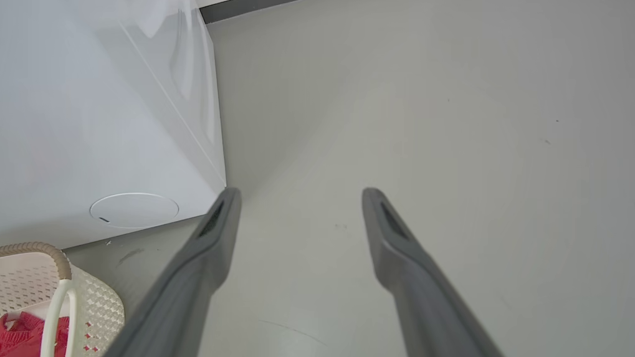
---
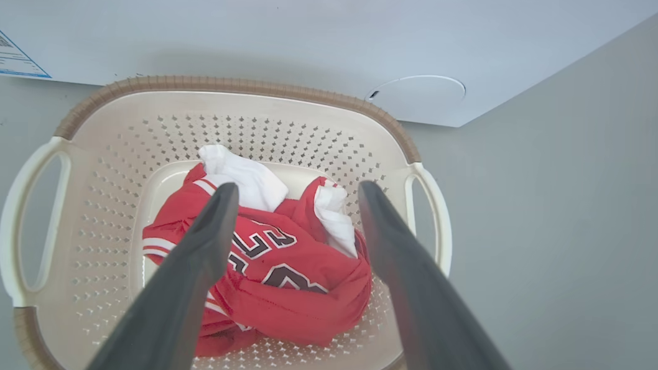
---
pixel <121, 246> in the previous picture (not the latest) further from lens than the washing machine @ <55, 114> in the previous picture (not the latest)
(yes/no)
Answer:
yes
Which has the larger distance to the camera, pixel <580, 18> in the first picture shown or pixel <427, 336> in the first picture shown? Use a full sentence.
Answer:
Between pixel <427, 336> in the first picture shown and pixel <580, 18> in the first picture shown, the one that lies farther from the camera is pixel <580, 18> in the first picture shown.
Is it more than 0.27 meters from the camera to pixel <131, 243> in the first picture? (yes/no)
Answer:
yes
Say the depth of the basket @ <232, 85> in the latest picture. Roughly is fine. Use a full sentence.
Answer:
Along the camera's viewing axis, the basket @ <232, 85> in the latest picture is 0.25 meters out.
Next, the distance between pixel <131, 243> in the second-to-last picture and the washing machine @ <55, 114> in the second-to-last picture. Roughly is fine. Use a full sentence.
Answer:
The distance of pixel <131, 243> in the second-to-last picture from the washing machine @ <55, 114> in the second-to-last picture is about 0.30 meters.
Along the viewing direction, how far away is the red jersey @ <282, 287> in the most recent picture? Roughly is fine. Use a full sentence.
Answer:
The distance between the lens and the red jersey @ <282, 287> in the most recent picture is 0.27 meters.
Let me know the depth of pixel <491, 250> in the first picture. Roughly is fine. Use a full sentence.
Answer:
The scene depth at pixel <491, 250> in the first picture is 0.46 meters.
